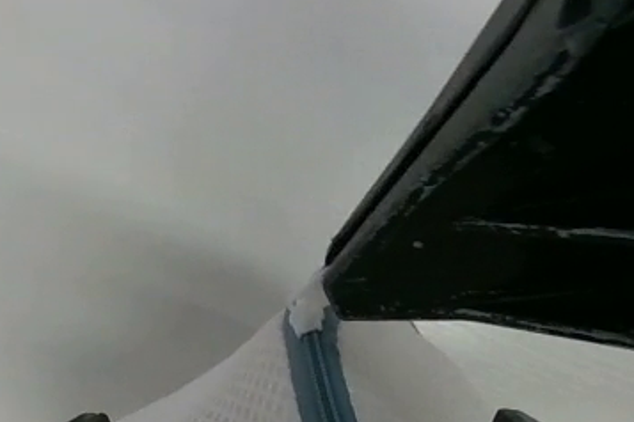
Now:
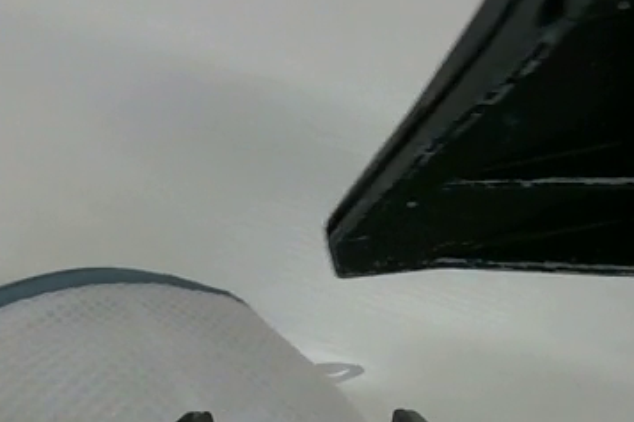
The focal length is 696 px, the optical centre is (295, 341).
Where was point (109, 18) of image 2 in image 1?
out of view
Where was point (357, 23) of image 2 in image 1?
out of view
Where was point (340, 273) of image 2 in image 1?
moved
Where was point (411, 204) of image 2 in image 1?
moved
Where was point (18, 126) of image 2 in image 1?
out of view
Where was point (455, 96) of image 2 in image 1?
moved
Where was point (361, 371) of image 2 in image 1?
hidden
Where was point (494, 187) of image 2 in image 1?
moved
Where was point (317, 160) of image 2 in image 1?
hidden
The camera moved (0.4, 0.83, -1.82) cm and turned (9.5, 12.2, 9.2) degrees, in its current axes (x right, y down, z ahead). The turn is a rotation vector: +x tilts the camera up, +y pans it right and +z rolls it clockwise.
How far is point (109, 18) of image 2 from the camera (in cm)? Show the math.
Match in image 1: out of view, so can't triangulate
Depth ~ 38.3 cm
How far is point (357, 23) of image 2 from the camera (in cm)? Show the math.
Match in image 1: out of view, so can't triangulate
Depth ~ 42.1 cm
